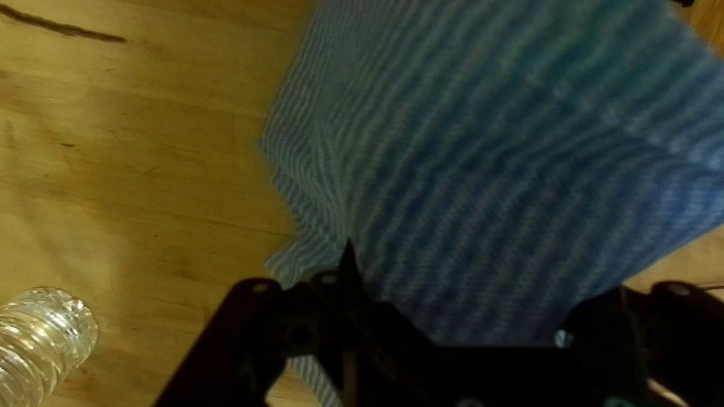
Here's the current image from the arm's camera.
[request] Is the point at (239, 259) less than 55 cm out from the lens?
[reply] Yep
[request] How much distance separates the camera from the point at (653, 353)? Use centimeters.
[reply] 8.5 cm
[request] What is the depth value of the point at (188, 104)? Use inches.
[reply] 9.0 in
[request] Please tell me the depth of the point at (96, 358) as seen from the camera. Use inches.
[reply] 12.4 in
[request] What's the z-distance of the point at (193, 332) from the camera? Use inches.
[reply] 11.6 in
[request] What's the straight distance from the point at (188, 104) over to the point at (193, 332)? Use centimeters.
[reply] 16.2 cm
